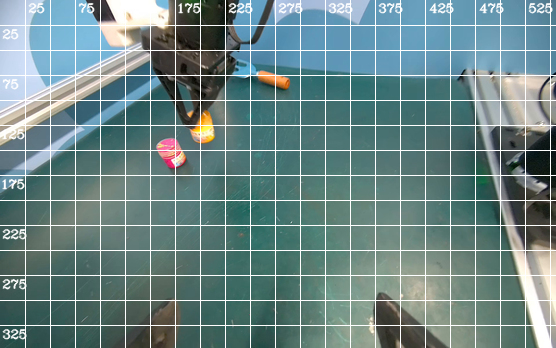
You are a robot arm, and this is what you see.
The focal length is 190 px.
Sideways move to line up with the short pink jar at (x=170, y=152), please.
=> 160 millimetres to the left
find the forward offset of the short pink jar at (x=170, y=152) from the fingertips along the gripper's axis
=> Around 230 millimetres
